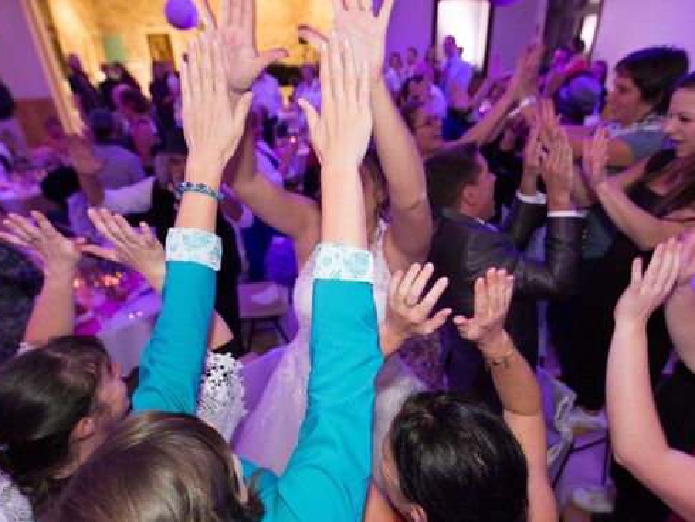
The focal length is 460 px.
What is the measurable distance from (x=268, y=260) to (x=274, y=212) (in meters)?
2.07

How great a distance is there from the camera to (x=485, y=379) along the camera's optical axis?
1776 mm

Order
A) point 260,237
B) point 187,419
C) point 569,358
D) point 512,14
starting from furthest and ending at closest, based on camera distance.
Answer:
point 512,14 → point 260,237 → point 569,358 → point 187,419

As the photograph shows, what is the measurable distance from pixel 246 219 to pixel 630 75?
2343 mm

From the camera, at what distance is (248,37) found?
1.15m

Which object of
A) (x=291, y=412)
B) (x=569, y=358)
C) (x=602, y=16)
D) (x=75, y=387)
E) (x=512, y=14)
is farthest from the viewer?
(x=512, y=14)

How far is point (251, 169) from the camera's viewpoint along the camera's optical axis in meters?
1.52

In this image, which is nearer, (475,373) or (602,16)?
(475,373)

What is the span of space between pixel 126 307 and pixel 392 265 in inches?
63.3

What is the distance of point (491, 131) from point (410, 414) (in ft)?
6.91

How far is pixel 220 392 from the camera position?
1225 millimetres

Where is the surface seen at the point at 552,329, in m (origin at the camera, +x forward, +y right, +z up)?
(3.23, 1.44, -0.49)

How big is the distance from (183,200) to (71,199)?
3.26 metres

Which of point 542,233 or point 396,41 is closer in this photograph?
point 542,233

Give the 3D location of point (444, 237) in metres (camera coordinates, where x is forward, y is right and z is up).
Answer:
(1.62, 0.34, 0.08)

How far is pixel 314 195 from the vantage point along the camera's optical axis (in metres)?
3.56

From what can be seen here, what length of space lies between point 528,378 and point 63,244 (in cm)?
135

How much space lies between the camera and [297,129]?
599 centimetres

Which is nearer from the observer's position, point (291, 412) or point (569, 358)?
point (291, 412)

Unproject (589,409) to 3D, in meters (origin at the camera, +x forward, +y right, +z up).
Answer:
(2.55, 1.35, -0.83)

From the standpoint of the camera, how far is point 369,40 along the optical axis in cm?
94

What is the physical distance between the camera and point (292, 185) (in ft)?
15.0

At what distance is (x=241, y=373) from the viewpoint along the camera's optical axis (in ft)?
5.87
